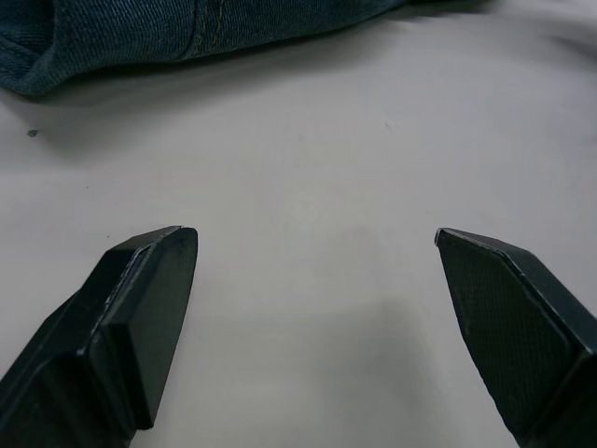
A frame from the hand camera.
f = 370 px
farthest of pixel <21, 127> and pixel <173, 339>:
pixel <21, 127>
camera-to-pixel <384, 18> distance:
27 centimeters
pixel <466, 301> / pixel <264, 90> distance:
15 centimeters
